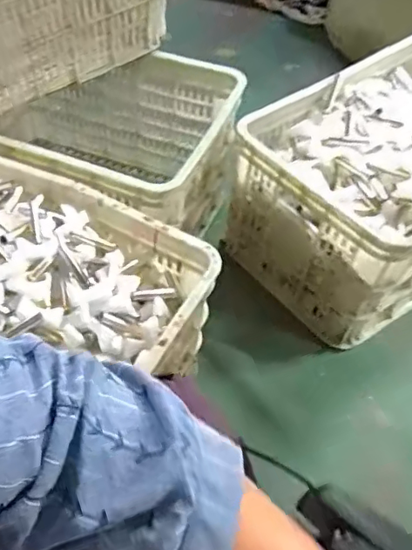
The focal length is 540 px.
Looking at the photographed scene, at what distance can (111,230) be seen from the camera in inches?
32.27

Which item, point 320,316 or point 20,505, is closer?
point 20,505

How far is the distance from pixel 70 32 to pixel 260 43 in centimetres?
87.3

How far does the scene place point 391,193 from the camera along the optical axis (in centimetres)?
91.6

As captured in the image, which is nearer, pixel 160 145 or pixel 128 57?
pixel 128 57

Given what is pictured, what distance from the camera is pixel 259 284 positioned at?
1.099 m

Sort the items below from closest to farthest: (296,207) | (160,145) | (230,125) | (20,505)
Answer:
(20,505) → (296,207) → (230,125) → (160,145)

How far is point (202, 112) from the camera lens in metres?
1.112

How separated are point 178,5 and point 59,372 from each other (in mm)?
1643

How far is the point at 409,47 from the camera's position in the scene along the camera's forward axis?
1125 mm

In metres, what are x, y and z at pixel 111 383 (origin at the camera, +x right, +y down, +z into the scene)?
(-0.058, 0.065, 0.312)

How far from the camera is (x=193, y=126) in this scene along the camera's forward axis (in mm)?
1151

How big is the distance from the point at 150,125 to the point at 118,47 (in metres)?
0.215

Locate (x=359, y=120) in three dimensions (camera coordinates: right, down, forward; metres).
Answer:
(0.237, -0.251, 0.982)

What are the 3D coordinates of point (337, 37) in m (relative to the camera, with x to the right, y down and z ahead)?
(0.330, -0.638, 1.619)

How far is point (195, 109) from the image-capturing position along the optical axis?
111.0 centimetres

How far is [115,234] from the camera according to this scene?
0.818m

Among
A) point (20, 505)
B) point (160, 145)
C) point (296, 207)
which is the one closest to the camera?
point (20, 505)

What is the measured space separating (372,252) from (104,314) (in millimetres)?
400

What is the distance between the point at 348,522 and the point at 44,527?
0.165 metres

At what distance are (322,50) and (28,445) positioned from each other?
161.5 centimetres

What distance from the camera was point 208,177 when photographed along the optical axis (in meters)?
1.051

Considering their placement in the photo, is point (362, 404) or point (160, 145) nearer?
point (362, 404)
